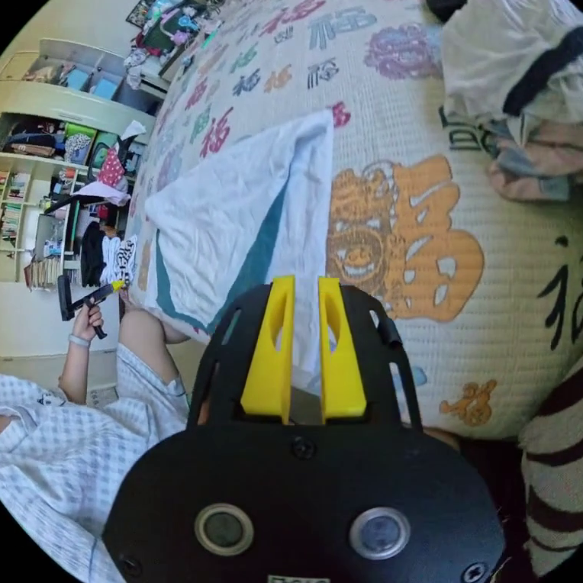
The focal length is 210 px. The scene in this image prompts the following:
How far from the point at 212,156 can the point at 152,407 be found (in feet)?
1.672

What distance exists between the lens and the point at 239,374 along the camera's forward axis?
70mm

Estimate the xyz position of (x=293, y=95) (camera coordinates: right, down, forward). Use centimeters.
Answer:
(-0.2, -29.5, 24.3)

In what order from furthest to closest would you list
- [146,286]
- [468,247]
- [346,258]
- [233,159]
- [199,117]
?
1. [146,286]
2. [199,117]
3. [233,159]
4. [346,258]
5. [468,247]

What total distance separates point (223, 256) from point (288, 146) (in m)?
0.187

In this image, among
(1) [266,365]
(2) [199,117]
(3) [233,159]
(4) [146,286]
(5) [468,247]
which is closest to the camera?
(1) [266,365]

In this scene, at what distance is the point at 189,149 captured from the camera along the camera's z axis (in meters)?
0.424

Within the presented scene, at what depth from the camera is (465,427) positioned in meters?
0.140

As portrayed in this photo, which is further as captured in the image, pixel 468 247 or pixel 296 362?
pixel 296 362

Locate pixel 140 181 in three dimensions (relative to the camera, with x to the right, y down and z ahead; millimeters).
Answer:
(-642, -450, 703)

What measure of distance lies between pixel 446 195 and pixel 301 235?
15.8 cm

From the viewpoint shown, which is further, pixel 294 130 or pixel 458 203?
pixel 294 130

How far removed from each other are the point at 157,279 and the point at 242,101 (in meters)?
0.457

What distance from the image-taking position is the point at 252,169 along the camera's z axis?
0.937 ft

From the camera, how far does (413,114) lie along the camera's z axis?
0.513ft

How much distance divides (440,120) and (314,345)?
28.1cm

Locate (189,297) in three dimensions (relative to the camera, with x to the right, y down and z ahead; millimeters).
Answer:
(-199, 12, 395)

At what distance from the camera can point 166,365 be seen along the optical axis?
1.642 ft

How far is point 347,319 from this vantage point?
0.286ft

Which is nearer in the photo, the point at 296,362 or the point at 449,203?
the point at 449,203

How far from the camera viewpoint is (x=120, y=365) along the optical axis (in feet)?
1.472

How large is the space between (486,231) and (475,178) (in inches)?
2.06

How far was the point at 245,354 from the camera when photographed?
7.6cm
